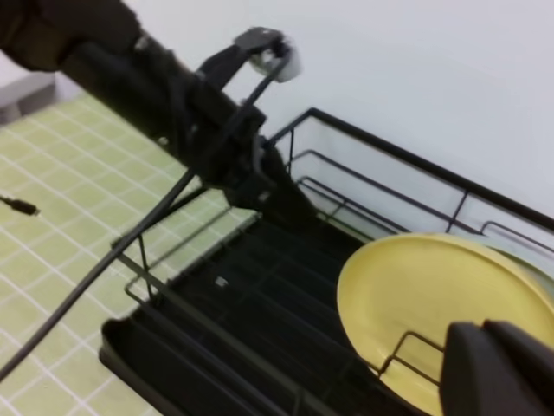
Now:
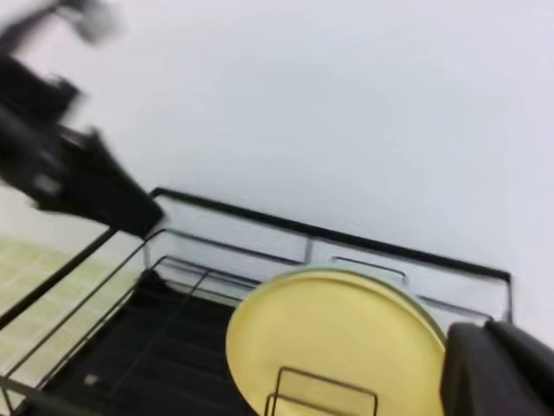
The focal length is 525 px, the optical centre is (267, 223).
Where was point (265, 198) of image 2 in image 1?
[424, 140]
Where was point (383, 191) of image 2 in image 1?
out of view
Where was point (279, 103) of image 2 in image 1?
[469, 40]
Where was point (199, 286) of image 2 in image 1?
[334, 215]
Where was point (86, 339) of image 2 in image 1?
[222, 243]
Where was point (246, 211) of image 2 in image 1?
[400, 151]
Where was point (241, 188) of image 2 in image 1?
[400, 125]
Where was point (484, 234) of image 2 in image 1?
out of view
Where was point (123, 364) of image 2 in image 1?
[250, 276]
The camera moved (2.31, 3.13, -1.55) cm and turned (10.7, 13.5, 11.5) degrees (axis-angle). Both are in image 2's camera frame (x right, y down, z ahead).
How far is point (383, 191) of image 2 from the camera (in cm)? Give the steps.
Match in image 1: out of view, so can't triangulate
Estimated depth ~ 54.9 cm
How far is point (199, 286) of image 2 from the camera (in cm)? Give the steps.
Match in image 1: (334, 215)
Lens distortion: small
With the camera's turn undone = (334, 215) rotated by (-10.7, -13.5, -11.5) degrees = (217, 313)
Disparity in y = 313 - 286 = 27 px
Pixels from centre = 313 - 223 = 90 px
Depth = (focal length * move down - pixels from centre * move ahead) / disparity = (525 * 3.13 - 90 * (-1.55)) / 27 = (1643.25 - (-139.5)) / 27 = 1782.75 / 27 = 66.0 cm
